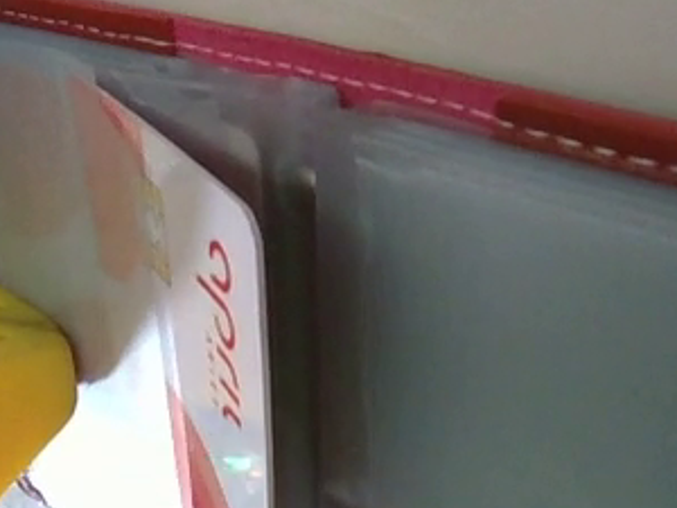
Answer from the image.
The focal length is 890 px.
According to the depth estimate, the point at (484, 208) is 3.3 inches from the camera.
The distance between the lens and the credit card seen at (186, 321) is 4.2 inches.
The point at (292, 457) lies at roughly 4.5 inches from the camera.
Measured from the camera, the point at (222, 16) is 3.8 inches away.
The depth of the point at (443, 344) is 3.6 inches.
